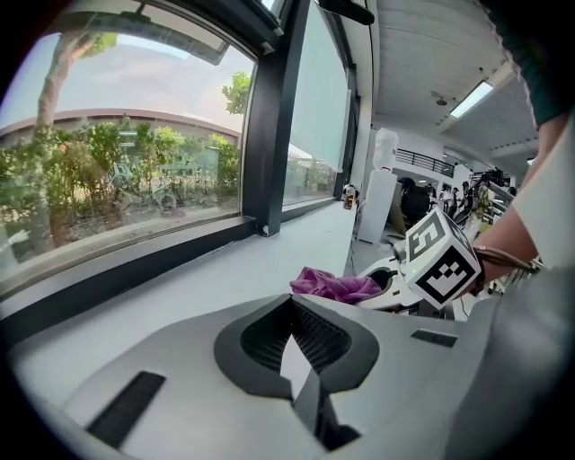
> Measured from the camera, is point (276, 141) farther than point (322, 185)?
(A) No
(B) Yes
(A)
> Would you say point (183, 251) or point (322, 190) is farther from the camera?
(A) point (183, 251)
(B) point (322, 190)
(B)
> Looking at this photo, what's the depth of point (266, 265)?
(A) 77.8 centimetres
(B) 48.2 centimetres
(C) 29.9 centimetres
(C)
> Out of point (346, 296) and point (217, 236), which one is the farther away?
(A) point (346, 296)
(B) point (217, 236)
(B)
